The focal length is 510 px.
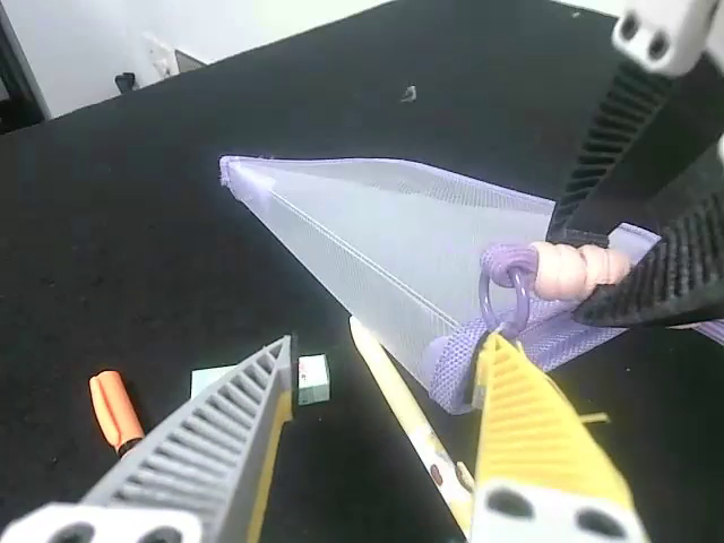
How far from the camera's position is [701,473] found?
217 mm

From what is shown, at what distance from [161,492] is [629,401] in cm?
23.4

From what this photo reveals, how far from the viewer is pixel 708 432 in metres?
0.229

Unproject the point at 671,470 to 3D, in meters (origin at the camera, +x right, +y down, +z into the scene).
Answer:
(0.133, 0.086, 0.220)

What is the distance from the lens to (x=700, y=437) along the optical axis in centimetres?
22.8

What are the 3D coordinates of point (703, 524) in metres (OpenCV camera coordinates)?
(0.137, 0.102, 0.203)

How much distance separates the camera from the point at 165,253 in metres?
0.330

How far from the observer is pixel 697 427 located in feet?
0.762

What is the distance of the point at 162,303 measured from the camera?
29.8 cm

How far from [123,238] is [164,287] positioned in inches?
2.49

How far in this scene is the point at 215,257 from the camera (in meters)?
0.324

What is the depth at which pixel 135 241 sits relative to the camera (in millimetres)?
342
